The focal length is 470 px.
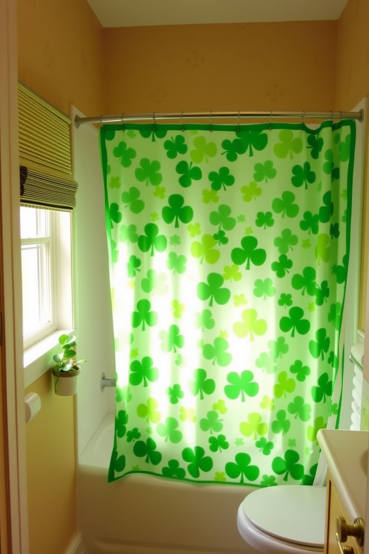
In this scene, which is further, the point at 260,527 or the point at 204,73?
the point at 204,73

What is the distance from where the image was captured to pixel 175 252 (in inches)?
82.7

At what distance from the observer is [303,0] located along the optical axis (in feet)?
7.58

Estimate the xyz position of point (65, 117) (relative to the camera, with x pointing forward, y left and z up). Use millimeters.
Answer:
(1974, 503, 676)

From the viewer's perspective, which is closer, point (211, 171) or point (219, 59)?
point (211, 171)

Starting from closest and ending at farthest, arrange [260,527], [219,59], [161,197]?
[260,527]
[161,197]
[219,59]

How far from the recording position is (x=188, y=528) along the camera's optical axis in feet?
7.23

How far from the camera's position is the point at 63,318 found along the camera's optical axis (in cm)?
217

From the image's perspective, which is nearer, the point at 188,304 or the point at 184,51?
the point at 188,304

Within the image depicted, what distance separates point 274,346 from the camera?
211 cm

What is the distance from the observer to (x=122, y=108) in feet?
8.74

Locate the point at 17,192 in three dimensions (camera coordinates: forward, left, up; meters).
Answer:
(1.26, 0.45, 0.23)

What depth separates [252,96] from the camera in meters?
2.59

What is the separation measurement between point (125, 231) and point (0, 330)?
1004mm

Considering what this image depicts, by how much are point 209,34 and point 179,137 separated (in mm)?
898

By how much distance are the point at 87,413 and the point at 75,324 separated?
1.79ft

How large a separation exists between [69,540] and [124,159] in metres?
1.77

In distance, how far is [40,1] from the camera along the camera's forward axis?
1780mm

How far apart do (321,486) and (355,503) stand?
3.76 feet

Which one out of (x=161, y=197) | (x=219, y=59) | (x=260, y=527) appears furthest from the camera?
(x=219, y=59)

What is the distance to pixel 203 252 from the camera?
2092 mm

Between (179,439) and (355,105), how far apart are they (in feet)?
5.85

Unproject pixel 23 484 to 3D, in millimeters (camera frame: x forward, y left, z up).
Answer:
(1325, 457, -588)
